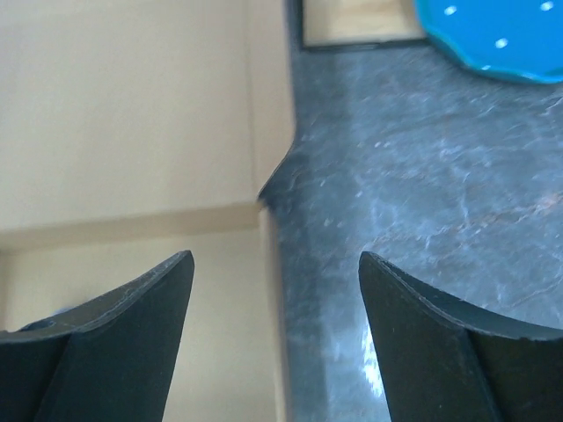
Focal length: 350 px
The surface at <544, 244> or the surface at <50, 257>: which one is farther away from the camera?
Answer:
the surface at <50, 257>
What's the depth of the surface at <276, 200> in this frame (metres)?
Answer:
Somewhere near 0.284 meters.
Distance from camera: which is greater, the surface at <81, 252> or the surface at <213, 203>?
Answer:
I think the surface at <81, 252>.
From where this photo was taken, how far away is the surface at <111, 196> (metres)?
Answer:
0.239 meters.
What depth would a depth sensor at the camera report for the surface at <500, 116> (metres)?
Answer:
Estimated at 0.274 meters.
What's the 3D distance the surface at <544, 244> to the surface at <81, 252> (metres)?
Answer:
Roughly 0.371 meters.
